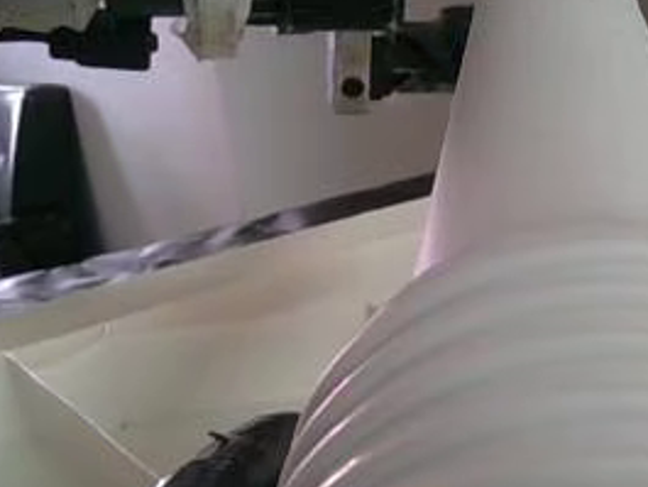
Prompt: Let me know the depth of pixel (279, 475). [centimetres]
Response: 6.9

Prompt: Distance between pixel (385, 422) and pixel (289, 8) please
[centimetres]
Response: 19.2

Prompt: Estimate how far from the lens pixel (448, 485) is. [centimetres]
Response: 5.6

